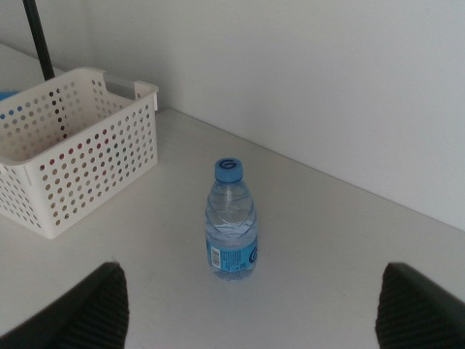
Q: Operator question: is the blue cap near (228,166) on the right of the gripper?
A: No.
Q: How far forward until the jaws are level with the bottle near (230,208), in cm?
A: 35.1 cm.
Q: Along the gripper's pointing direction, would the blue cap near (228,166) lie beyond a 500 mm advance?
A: No.
